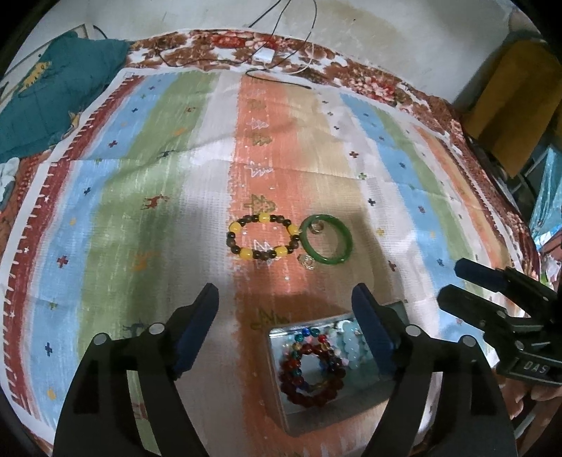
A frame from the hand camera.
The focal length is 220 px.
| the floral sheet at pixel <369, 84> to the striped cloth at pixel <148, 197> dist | 89.2 centimeters. |
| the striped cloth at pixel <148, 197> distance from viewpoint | 24.0 centimeters. |
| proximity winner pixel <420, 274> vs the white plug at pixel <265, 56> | Pixel <420, 274>. |
